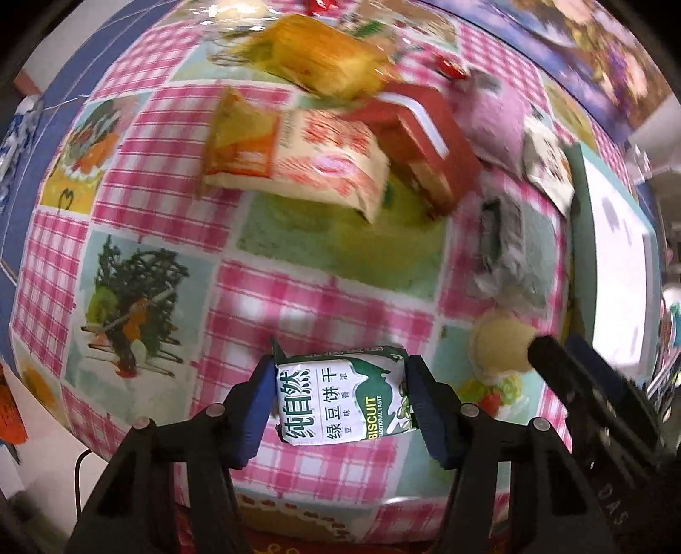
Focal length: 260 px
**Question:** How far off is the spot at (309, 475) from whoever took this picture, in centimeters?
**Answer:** 12.0 centimeters

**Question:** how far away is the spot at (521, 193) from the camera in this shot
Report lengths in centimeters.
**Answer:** 15.2 centimeters

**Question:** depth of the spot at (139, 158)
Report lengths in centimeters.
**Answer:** 12.3 centimeters

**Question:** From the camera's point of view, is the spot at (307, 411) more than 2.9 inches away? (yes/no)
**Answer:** Yes

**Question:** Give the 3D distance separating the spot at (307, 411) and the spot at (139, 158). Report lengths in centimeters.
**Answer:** 19.0 centimeters

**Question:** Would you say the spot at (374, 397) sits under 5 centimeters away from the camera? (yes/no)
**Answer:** No

